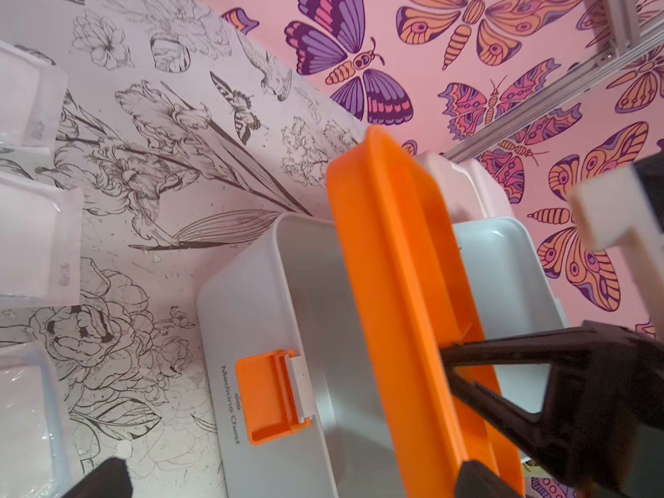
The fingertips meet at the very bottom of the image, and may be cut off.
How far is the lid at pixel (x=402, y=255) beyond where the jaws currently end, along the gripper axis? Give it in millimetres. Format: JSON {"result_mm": 67}
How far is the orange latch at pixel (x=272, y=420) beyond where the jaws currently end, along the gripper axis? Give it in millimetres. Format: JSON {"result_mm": 78}
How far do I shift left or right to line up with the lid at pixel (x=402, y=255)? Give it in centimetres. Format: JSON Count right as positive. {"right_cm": 4.4}
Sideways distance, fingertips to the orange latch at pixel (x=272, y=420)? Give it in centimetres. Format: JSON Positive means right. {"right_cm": -1.3}
